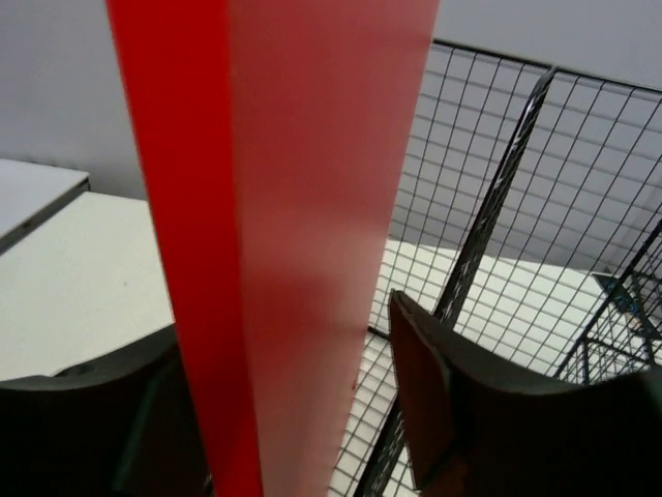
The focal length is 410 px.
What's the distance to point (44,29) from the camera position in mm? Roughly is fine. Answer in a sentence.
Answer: The distance from the camera to point (44,29) comes out to 458 mm.
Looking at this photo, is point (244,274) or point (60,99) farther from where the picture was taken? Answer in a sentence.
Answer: As for point (244,274) and point (60,99), the farther away is point (60,99).
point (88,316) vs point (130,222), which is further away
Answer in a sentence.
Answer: Of point (88,316) and point (130,222), the camera is farther from point (130,222).
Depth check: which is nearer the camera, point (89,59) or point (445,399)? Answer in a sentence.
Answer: Of point (89,59) and point (445,399), the shallower in depth is point (445,399).
